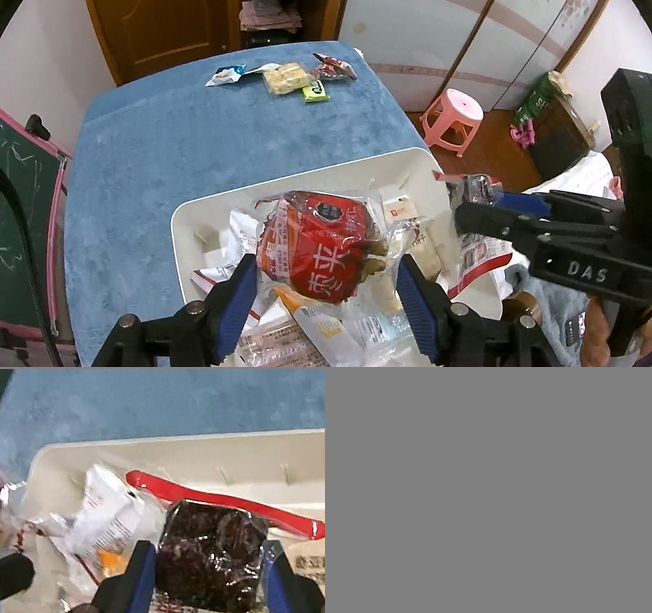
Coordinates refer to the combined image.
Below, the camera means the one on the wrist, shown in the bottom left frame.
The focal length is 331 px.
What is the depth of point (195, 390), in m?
0.394
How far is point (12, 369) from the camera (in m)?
0.776
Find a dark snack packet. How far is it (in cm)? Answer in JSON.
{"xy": [212, 567], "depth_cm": 11.6}
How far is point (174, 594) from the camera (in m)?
0.120
